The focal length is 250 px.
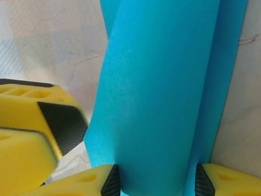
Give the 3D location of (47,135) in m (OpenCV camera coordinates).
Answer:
(-0.039, 0.018, 0.126)

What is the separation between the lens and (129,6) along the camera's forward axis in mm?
67

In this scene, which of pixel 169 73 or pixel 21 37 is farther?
pixel 21 37

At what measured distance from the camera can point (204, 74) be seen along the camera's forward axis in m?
0.07

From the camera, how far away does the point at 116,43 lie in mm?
71

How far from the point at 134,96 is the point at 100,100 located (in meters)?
0.01

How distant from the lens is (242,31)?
0.06 meters

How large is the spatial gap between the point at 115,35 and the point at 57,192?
0.154 feet

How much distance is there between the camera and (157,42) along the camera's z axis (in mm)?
65

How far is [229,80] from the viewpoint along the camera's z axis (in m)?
0.07

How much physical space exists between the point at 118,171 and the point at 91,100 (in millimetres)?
74

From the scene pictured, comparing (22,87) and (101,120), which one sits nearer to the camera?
(101,120)

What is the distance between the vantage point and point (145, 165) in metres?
0.09

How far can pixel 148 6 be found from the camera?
0.205 feet

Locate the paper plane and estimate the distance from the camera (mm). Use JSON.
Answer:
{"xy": [169, 54], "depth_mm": 66}

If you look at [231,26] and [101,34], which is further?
[101,34]

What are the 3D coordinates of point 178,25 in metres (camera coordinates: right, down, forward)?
(0.012, -0.018, 0.062)

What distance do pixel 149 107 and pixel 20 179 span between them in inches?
2.07
